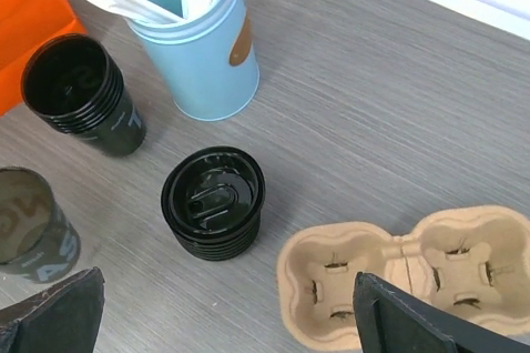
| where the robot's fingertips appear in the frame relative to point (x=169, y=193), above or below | Below. |
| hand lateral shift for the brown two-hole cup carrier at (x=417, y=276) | Right: 15.2 centimeters. |
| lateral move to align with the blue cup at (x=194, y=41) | Left: 3.2 centimeters. |
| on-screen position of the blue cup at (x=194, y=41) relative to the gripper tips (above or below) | Above. |
